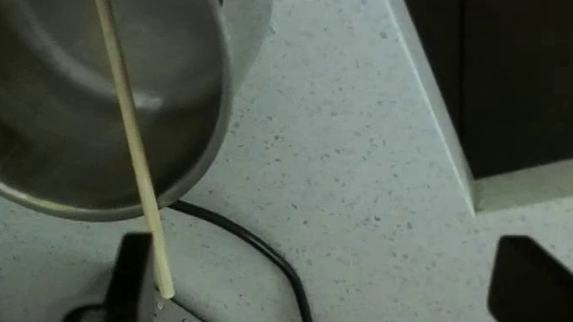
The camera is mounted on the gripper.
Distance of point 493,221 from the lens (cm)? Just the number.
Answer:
38.1
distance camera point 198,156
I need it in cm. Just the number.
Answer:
28.6
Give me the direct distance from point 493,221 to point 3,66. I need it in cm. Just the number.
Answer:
28.8
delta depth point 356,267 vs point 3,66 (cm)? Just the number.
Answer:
9.4
